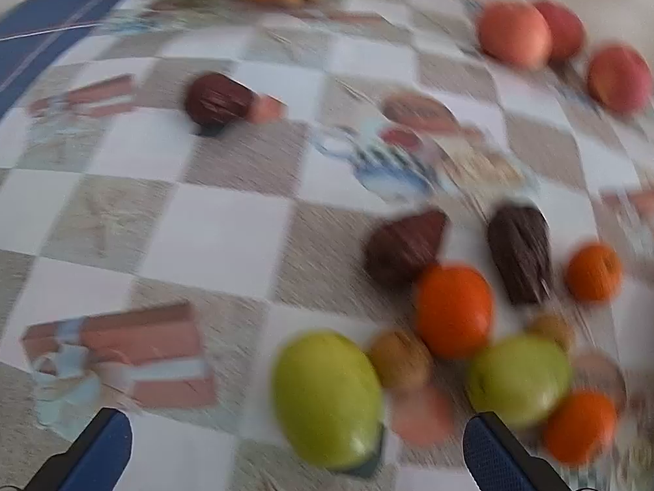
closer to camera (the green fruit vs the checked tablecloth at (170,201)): The green fruit
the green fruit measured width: 0.04m
